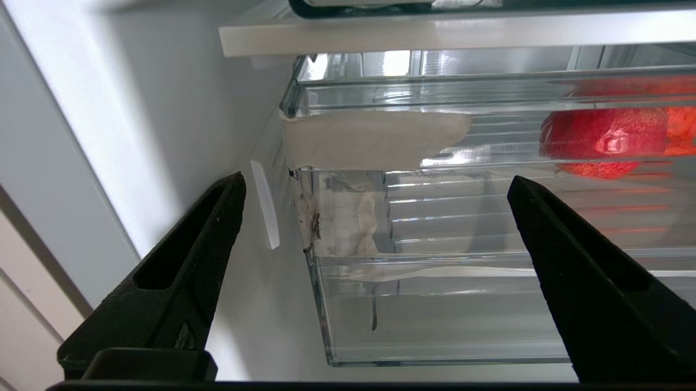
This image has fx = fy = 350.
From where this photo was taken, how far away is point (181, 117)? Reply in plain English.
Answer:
Close to 10.1 centimetres.
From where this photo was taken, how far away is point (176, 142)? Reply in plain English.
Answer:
Close to 10.0 centimetres.
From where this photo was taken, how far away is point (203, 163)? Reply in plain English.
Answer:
Close to 10.9 centimetres.
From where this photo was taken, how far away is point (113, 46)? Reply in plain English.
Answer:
Close to 8.7 centimetres.
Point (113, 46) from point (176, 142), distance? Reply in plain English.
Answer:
approx 2.7 centimetres
